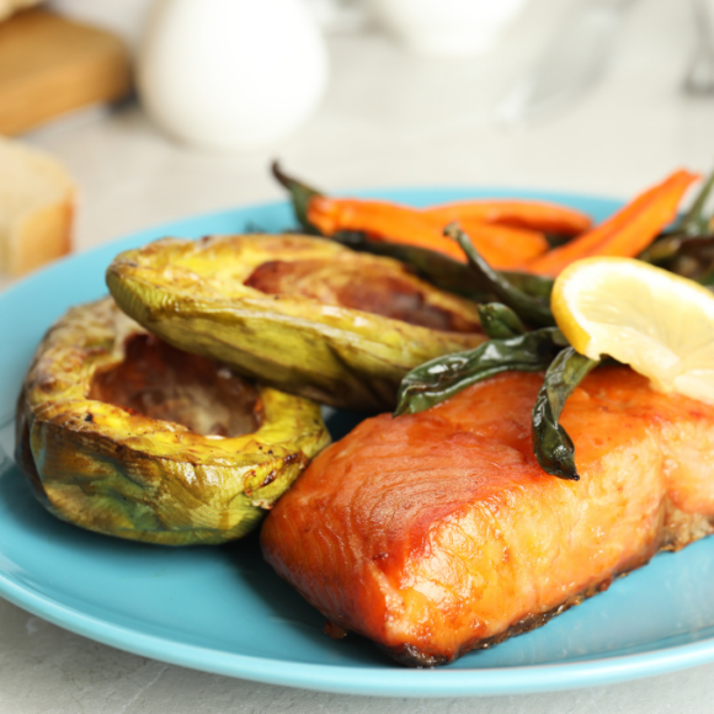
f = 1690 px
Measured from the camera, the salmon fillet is 35.8 centimetres away.
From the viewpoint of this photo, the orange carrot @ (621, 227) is 46.4 centimetres away.
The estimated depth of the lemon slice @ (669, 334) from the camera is 39.1 centimetres.
